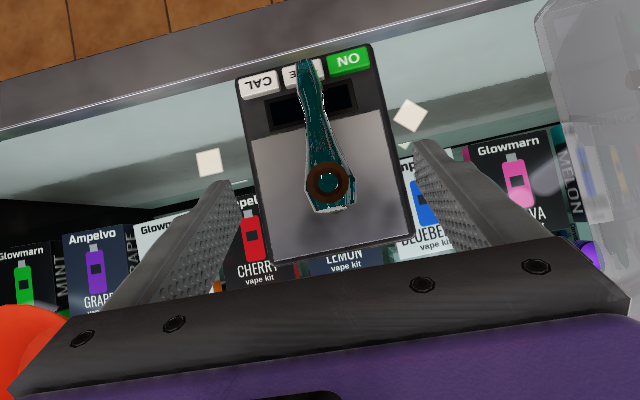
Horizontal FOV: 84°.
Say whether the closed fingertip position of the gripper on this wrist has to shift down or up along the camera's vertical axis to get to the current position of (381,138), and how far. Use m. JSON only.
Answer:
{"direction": "up", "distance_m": 0.033}

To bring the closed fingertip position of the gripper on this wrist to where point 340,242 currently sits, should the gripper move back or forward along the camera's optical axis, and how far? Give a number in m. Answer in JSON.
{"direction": "forward", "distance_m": 0.060}

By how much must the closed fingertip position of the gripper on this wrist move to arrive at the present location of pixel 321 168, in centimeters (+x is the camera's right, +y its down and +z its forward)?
(-0.1, -0.9, 2.8)

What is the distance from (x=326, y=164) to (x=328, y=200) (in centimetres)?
2.2

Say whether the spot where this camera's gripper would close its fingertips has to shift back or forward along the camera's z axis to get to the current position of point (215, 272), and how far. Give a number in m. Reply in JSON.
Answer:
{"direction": "back", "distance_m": 0.037}

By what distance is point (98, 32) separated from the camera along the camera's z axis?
1.39m

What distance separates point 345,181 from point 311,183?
0.067 feet

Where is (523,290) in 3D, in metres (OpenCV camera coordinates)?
(0.035, 0.016, 0.061)

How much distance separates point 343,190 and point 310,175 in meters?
0.02

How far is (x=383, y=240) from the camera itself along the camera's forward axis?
0.25 metres

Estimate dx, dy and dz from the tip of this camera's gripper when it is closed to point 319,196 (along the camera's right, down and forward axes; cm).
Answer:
(-0.2, 0.7, 2.7)

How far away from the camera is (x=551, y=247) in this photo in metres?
0.07

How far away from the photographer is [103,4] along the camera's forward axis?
139.7 cm

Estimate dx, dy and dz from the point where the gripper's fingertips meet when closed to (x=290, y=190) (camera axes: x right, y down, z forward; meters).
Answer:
(-0.023, 0.003, 0.067)

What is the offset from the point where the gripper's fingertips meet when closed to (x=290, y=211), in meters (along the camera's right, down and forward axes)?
(-0.022, 0.018, 0.066)

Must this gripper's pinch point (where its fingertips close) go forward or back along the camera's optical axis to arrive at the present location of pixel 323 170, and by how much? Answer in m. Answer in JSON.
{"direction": "forward", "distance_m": 0.029}

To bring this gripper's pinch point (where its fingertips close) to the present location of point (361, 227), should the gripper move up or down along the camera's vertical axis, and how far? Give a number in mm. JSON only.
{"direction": "down", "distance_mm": 29}

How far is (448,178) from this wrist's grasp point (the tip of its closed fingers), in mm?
72

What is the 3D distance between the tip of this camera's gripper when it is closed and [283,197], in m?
0.07

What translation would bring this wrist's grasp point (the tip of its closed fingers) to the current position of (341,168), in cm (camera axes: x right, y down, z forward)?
(1.1, -0.9, 2.6)
